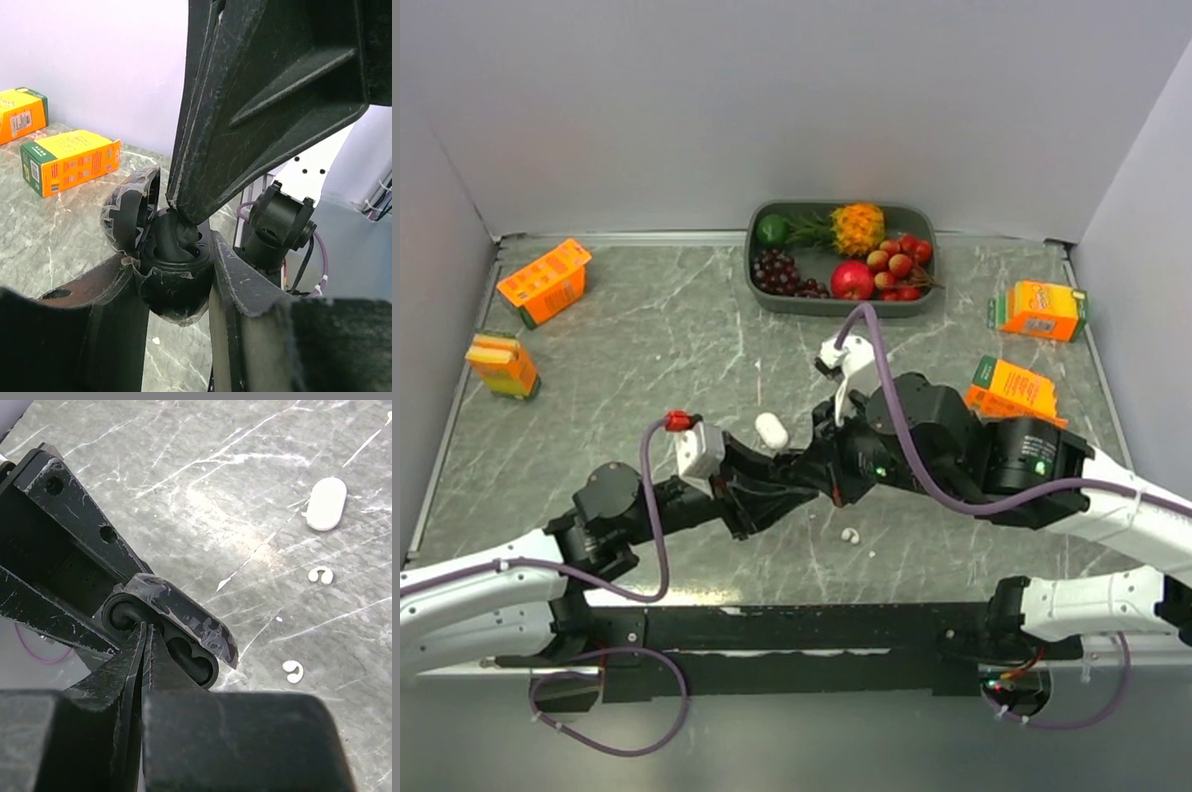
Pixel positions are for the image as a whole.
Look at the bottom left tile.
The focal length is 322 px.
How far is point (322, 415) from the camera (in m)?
0.43
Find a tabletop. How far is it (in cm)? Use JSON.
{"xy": [218, 466], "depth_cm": 46.8}
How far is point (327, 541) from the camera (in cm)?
40.8
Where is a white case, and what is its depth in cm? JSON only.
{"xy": [324, 503], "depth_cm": 39.3}
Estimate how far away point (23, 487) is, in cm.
13.2
